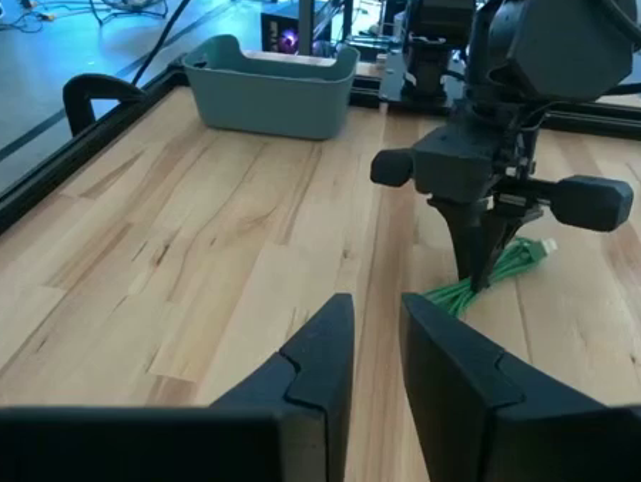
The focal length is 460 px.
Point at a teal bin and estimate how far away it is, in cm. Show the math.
Pixel: (258, 96)
Opposite edges: (189, 79), (348, 95)
Size in pixels = sqrt((348 - 189)**2 + (95 - 79)**2) = 160 px
Physical size ~ 19.5 cm
Depth = focal length * physical size / size in pixels = 460 * 19.5 / 160 = 56.1 cm
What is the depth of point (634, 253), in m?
0.443
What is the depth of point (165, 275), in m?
0.386
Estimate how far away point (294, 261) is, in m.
0.409
